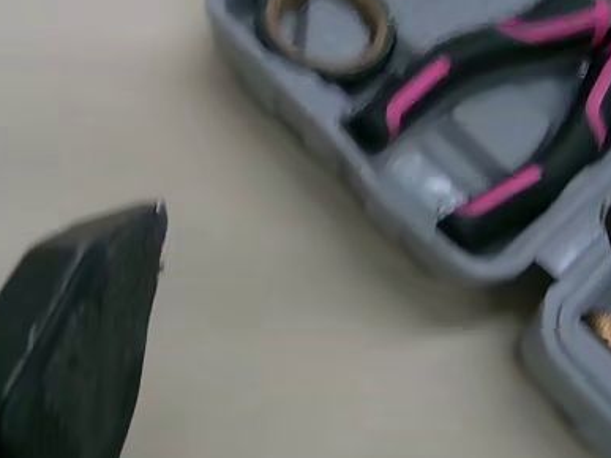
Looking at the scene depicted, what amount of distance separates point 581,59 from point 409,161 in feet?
0.245

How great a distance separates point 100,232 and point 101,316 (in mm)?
10

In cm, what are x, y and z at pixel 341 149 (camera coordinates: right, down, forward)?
(1.0, -2.1, 16.4)

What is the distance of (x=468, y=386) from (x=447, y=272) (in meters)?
0.028

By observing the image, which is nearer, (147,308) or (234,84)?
(147,308)

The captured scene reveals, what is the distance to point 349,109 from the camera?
17.1cm

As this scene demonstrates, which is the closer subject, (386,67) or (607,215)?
(607,215)

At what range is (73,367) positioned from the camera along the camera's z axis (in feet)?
0.218

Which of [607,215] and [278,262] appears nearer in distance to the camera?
[607,215]

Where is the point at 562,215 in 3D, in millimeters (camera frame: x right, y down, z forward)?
(68, -4, 158)

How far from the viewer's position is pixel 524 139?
17.3cm

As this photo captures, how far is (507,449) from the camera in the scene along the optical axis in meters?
0.144

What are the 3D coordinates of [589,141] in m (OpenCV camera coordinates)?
(0.082, -0.025, 0.171)

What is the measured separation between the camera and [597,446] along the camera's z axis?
0.456 feet

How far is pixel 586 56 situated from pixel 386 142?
80mm

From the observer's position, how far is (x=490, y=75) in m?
0.181

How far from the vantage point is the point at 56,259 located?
0.228ft

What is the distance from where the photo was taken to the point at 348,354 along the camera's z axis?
0.151 m

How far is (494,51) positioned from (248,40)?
72 mm

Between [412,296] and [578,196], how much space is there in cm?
5.3

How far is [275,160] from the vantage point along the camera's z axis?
174mm
